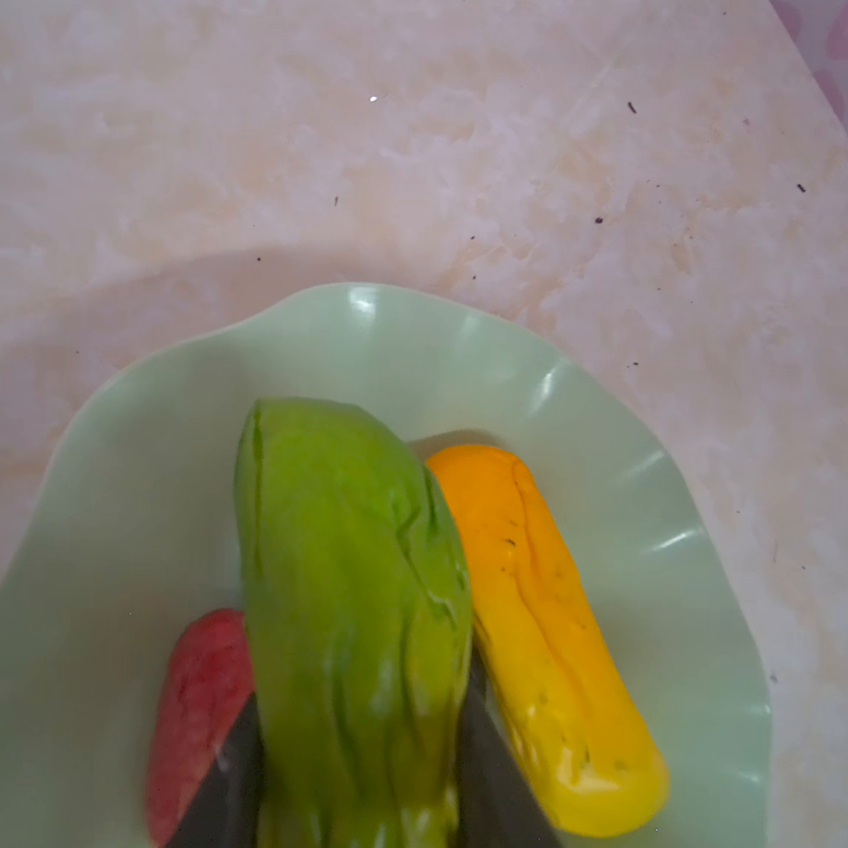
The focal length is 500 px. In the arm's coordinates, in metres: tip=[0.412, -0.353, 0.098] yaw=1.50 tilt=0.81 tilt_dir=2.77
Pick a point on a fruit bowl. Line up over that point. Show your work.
Fruit bowl: pixel (97, 531)
Going straight down, the gripper lands at: (359, 722)
Gap right in the image ~ -0.056 m
Gap up in the image ~ 0.037 m
Image right, in the arm's axes = (cos(yaw), sin(yaw)) = (cos(1.50), sin(1.50)) = (0.071, 0.997)
Image up, in the arm's axes = (-sin(yaw), cos(yaw)) = (-0.997, 0.071)
Move = gap right * image right + gap up * image up = -0.056 * (0.071, 0.997) + 0.037 * (-0.997, 0.071) = (-0.041, -0.053) m
Target = tip + move = (0.412, -0.353) + (-0.041, -0.053) = (0.371, -0.406) m
Length of the move = sqrt((-0.041)**2 + (-0.053)**2) = 0.067 m
Lined up before the move (within 0.02 m)? 0.067 >= 0.02, so no
